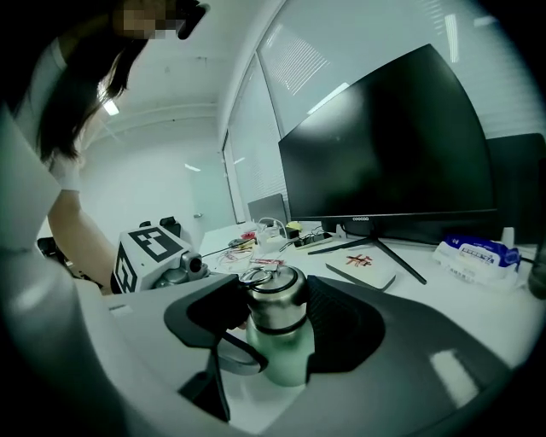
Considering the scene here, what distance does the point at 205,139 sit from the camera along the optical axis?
2.441 metres

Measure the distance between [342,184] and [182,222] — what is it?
2894mm

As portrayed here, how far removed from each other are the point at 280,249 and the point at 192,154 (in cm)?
290.4

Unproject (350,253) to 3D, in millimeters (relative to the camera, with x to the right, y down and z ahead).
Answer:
(192, 103, 284)

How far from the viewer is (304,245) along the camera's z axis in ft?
1.561

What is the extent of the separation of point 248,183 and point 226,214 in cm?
144.0

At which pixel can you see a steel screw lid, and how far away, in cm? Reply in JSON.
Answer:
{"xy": [275, 302], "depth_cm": 7.6}

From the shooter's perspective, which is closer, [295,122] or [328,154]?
[328,154]

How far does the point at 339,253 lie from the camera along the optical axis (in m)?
0.304

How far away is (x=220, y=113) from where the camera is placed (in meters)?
2.074

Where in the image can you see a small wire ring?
(256,274)

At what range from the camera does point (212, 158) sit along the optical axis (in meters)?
2.532

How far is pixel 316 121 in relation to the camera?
0.353 meters

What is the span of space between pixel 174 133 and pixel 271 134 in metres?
2.766

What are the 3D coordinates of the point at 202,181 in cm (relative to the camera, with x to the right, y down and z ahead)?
(-148.4, -65.5, 247.2)

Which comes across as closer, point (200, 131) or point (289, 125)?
point (289, 125)

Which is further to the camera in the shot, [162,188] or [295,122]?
[162,188]

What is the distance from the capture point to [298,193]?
50.4 centimetres

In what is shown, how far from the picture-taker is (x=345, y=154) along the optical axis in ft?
0.992
